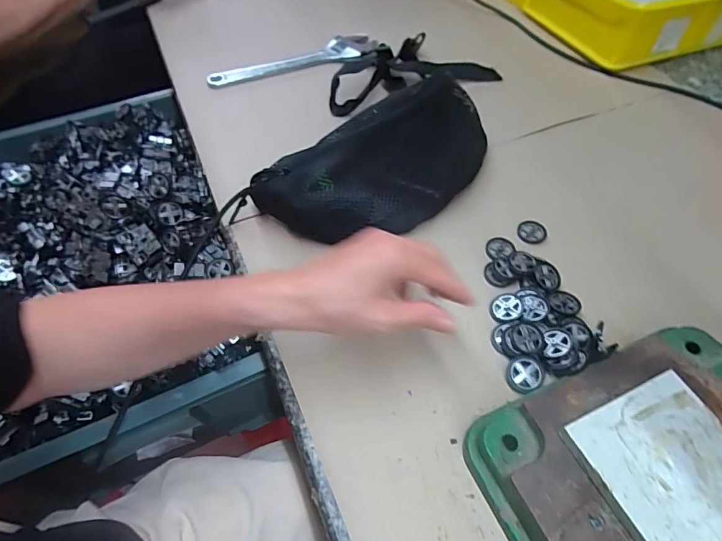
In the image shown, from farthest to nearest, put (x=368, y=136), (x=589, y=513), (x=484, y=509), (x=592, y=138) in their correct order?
(x=592, y=138) → (x=368, y=136) → (x=484, y=509) → (x=589, y=513)

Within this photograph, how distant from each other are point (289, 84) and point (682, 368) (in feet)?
1.831

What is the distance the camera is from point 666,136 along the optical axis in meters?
0.557

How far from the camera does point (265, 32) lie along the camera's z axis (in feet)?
2.675

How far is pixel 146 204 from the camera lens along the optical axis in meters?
0.443

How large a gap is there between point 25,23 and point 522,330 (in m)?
0.825

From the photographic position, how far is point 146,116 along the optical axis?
66.4cm

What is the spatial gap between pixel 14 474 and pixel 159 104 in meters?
0.532

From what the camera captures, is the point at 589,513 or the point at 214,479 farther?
the point at 214,479

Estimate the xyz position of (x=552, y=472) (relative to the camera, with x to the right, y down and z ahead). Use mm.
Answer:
(118, 124, 278)

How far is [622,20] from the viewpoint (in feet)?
1.861

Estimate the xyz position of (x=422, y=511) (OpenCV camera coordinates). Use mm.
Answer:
(41, 161, 301)

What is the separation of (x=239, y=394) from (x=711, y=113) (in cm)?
67.7

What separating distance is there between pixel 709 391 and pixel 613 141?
347mm

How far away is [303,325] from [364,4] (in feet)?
2.287

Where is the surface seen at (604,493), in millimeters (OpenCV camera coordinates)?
(142, 130, 265)

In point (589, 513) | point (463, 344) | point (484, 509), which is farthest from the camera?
point (463, 344)

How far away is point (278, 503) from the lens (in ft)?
1.402

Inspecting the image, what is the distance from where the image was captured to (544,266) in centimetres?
40.5

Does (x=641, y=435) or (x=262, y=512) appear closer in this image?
(x=641, y=435)

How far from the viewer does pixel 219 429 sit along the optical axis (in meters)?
0.546

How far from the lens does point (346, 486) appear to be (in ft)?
1.020
